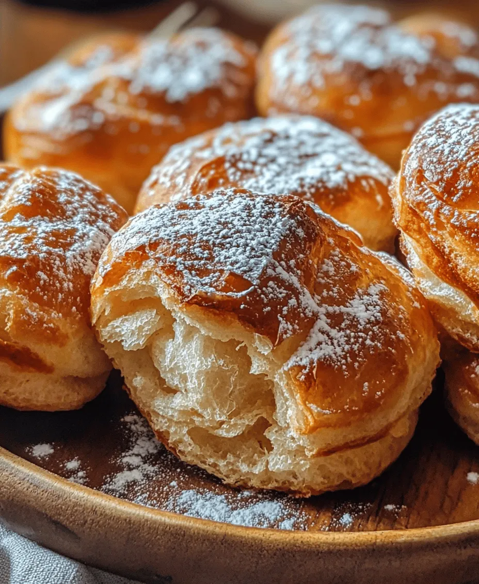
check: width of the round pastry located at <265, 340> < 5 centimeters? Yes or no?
no
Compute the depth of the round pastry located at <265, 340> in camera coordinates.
Measured from the camera, the round pastry located at <265, 340> is 23.2 centimeters away.
